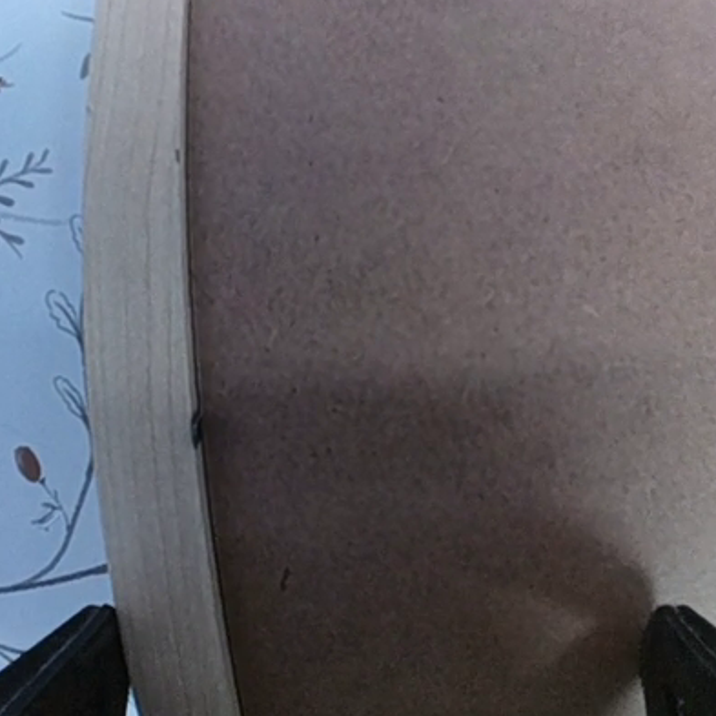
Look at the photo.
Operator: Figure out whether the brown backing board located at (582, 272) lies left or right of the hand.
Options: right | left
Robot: right
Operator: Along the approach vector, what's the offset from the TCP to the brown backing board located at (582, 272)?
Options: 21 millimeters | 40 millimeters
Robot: 40 millimeters
